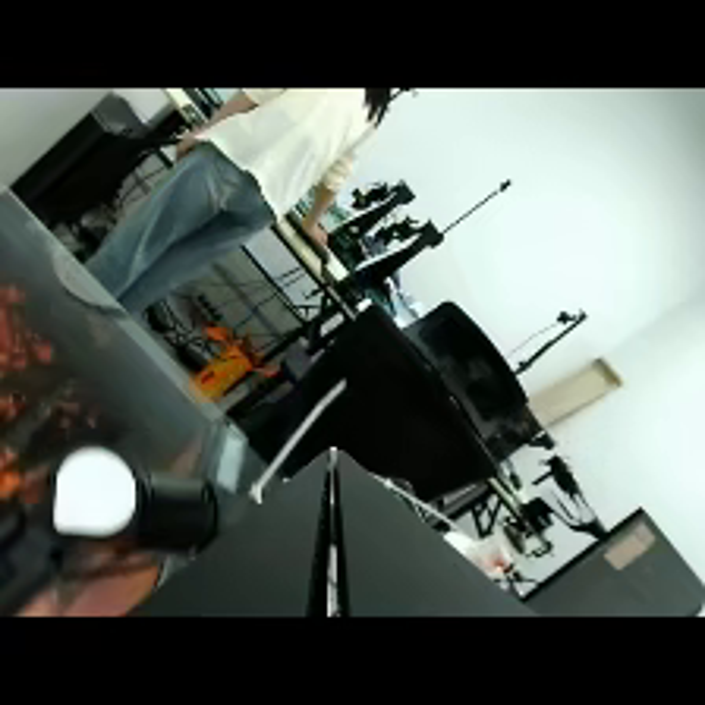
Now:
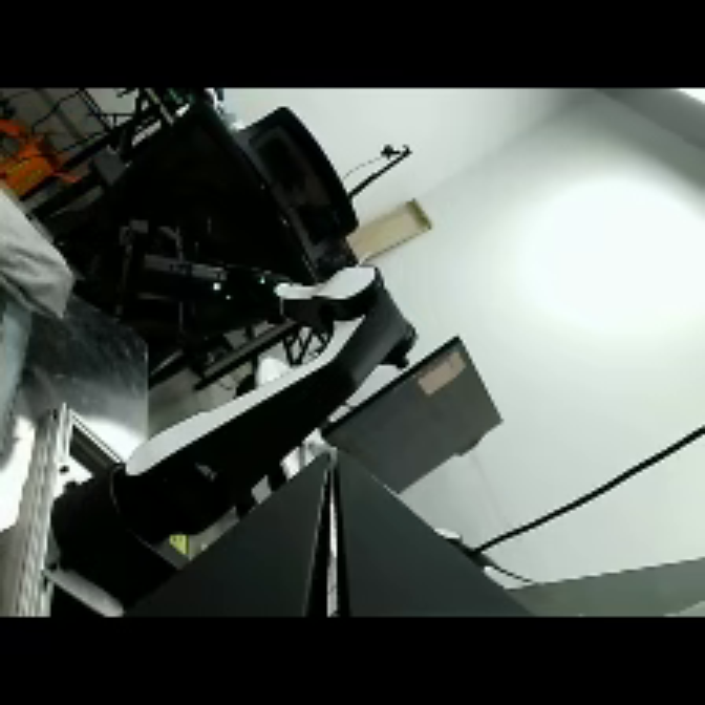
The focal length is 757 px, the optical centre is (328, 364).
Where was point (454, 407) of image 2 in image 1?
[652, 582]
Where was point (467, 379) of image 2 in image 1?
[661, 552]
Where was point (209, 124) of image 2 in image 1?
[380, 322]
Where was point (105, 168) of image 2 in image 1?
[293, 365]
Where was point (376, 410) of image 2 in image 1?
[563, 587]
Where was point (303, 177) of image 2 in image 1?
[470, 361]
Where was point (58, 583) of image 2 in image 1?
out of view
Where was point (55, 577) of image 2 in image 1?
out of view
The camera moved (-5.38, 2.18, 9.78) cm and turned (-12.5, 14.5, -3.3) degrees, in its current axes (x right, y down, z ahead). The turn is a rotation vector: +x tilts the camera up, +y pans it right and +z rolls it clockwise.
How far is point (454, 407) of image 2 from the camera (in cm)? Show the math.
Match in image 1: (652, 582)
Lens distortion: small
Corrected for the turn = (652, 582) rotated by (12.5, -14.5, 3.3) degrees = (428, 413)
Parallax in x = 428 - 454 = -26 px
Pixels from centre = 428 - 328 = 100 px
Depth = (focal length · move right - pixels from centre · move ahead) / parallax = (757 · (-5.38) - 100 · 9.78) / (-26) = (-4072.66 - 978) / (-26) = -5050.66 / (-26) = 194.3 cm
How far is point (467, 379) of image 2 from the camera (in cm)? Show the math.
Match in image 1: (661, 552)
Lens distortion: small
Corrected for the turn = (661, 552) rotated by (12.5, -14.5, 3.3) degrees = (439, 387)
Parallax in x = 439 - 467 = -28 px
Pixels from centre = 439 - 328 = 111 px
Depth = (focal length · move right - pixels from centre · move ahead) / parallax = (757 · (-5.38) - 111 · 9.78) / (-28) = (-4072.66 - 1085.58) / (-28) = -5158.24 / (-28) = 184.2 cm
